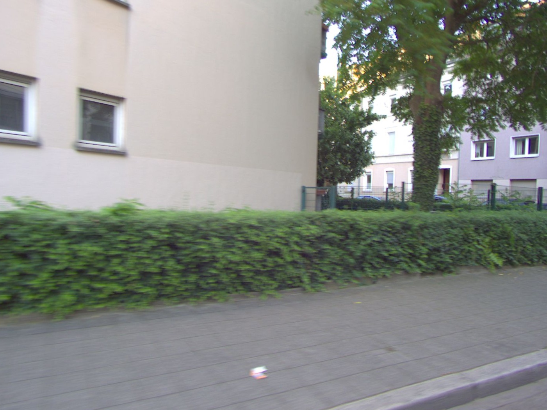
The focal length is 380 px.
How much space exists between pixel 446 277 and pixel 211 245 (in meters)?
4.68

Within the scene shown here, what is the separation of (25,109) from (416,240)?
6839mm

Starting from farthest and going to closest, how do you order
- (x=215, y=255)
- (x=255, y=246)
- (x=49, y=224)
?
(x=255, y=246), (x=215, y=255), (x=49, y=224)

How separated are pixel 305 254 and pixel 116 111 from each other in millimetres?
4708

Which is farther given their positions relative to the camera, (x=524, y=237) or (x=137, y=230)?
(x=524, y=237)

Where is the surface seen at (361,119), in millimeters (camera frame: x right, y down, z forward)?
(4470, -4198, 19907)

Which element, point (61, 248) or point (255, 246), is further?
point (255, 246)

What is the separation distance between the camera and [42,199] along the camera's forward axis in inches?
248

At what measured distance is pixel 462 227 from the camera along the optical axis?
7.32m

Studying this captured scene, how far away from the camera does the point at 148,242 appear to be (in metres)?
4.43

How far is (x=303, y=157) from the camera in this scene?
497 inches

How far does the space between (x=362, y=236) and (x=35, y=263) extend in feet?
14.6

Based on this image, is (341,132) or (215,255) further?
(341,132)

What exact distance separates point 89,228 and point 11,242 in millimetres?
746

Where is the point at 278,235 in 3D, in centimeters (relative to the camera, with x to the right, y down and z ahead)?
(7, 39, 526)

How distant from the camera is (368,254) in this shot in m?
6.24

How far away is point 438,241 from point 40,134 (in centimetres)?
703

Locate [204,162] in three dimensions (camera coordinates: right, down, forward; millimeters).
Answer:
(-1678, -969, 9153)

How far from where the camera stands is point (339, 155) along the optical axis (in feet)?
67.9

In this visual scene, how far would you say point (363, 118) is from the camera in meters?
19.9

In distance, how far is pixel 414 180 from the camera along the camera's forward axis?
11.1m

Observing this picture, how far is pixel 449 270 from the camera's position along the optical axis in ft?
23.9

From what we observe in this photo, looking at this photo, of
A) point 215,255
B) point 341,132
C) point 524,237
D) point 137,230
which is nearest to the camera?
point 137,230
